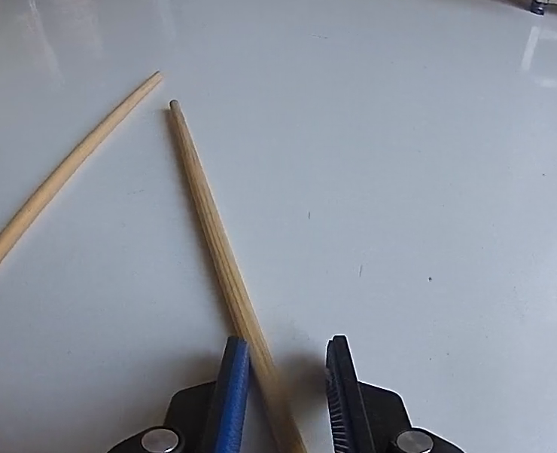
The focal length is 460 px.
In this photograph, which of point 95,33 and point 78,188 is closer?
point 78,188

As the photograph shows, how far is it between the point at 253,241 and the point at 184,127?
69 mm

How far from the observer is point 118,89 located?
0.23 metres

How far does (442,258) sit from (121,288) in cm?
10.8

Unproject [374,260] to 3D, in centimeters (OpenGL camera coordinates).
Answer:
(3.2, -1.1, -15.0)

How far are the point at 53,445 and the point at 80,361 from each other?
0.094 ft

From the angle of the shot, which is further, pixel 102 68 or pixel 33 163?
pixel 102 68

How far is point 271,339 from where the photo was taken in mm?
134

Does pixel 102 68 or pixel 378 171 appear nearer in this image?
pixel 378 171

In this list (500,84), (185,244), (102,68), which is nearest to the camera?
(185,244)

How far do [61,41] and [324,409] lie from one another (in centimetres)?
29.0

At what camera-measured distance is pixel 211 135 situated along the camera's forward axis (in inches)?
7.73

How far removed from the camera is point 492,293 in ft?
0.46

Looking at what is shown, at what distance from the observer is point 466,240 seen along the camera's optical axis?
6.04 inches

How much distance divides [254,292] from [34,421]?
0.08m

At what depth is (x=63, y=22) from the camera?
302mm

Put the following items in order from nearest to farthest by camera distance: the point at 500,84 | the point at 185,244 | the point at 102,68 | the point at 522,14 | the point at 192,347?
the point at 192,347, the point at 185,244, the point at 500,84, the point at 102,68, the point at 522,14

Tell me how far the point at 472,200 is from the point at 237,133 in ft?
0.33

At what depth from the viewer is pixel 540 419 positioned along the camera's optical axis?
0.11 metres

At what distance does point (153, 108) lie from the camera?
21.3cm

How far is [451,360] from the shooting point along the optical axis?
0.412 feet

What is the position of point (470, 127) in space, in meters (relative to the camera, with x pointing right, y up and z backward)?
(0.086, 0.045, -0.193)

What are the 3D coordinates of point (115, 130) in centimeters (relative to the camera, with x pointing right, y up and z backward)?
(-7.6, 4.5, -20.4)
